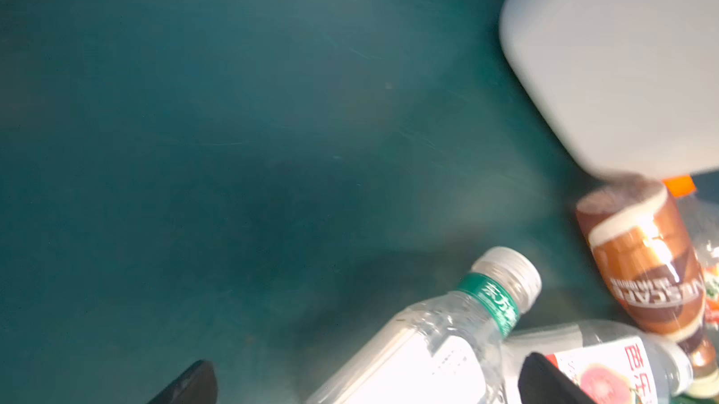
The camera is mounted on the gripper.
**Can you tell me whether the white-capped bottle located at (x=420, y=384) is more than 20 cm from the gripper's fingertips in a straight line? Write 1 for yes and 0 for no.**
0

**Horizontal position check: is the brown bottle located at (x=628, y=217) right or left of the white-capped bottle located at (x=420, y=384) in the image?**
Right.

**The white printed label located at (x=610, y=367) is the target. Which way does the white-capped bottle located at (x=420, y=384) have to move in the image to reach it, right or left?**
Right.

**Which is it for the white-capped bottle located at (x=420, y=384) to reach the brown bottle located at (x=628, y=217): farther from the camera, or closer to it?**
Farther.

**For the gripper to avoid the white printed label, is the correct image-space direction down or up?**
Up.

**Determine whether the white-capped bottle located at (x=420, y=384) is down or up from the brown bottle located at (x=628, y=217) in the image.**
Down.

